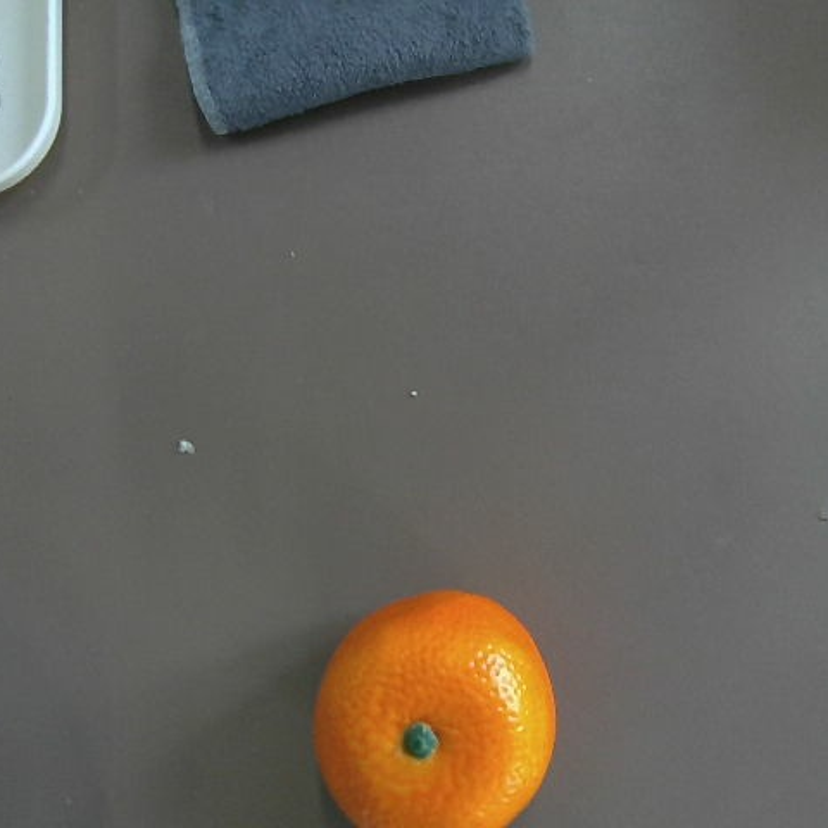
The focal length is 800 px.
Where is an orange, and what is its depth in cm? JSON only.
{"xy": [437, 694], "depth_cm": 21.6}
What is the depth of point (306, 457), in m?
0.28
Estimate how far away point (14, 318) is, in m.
0.30
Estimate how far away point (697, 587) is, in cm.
26.5
